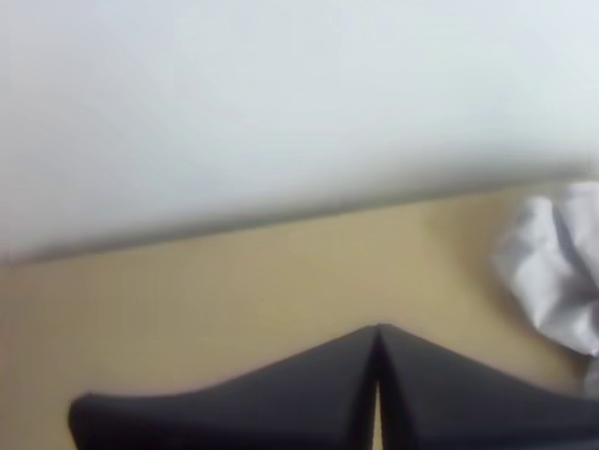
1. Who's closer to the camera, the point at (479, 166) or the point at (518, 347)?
The point at (518, 347)
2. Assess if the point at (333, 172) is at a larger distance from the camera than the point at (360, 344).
Yes
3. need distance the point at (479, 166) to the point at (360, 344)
55.2 centimetres
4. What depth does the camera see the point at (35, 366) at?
53.4 centimetres
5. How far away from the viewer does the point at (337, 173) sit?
62.4 centimetres
